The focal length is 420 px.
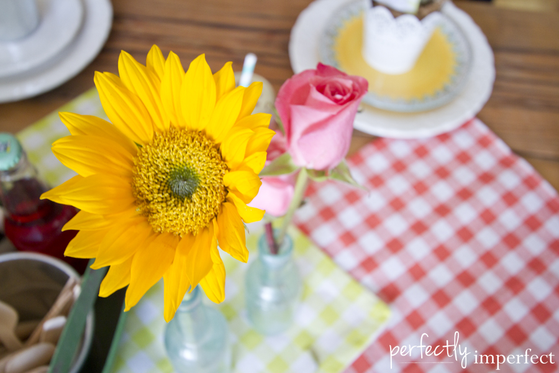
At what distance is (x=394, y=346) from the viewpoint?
1.60ft

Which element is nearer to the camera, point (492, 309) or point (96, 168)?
point (96, 168)

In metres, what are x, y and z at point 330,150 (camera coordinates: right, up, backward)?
(0.03, 0.02, -0.27)

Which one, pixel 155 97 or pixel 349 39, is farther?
pixel 349 39

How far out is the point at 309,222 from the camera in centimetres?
56

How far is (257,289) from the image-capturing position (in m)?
0.46

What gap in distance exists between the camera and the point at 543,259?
54 cm

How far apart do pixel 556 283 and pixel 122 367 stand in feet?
1.73

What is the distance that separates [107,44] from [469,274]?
63cm

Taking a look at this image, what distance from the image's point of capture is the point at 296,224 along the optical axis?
0.56 m

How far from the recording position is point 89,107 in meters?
0.61

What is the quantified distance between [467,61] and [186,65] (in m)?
0.44

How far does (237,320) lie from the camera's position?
0.49 meters

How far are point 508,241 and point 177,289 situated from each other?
0.48 metres

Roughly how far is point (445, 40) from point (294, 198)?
51cm

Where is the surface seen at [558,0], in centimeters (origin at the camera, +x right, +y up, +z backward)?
(65, 43, -97)

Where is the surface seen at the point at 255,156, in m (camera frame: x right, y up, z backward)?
(-0.01, 0.02, -0.23)

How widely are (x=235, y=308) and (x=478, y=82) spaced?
0.49 metres

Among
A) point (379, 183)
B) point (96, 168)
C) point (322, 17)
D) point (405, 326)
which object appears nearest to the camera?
point (96, 168)

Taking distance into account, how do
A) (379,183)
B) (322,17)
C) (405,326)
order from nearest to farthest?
(405,326) → (379,183) → (322,17)

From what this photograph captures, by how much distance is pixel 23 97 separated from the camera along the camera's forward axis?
586mm

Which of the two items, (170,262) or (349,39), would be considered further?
(349,39)

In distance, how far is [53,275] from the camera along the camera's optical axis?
0.41 meters
